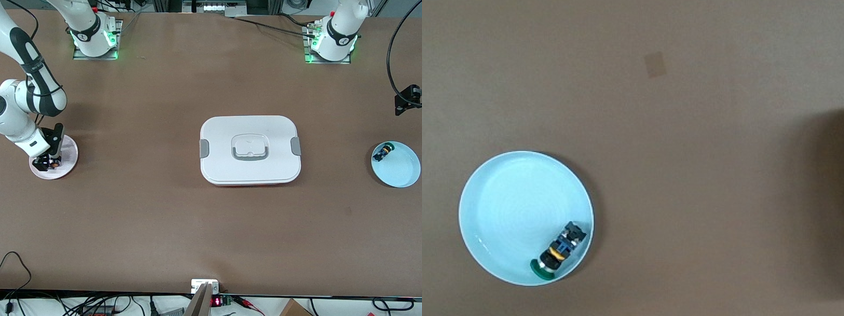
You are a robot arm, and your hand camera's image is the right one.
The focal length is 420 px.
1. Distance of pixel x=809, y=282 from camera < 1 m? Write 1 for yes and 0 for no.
1
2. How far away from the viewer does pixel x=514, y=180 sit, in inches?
The camera is 22.9 in from pixel x=514, y=180.
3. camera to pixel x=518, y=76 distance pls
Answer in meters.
Looks like 0.574 m.
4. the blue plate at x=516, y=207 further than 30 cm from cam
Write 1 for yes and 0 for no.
1
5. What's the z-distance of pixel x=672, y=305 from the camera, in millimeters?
Around 566 mm.
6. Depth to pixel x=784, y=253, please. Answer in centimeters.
Approximately 54.5 cm.
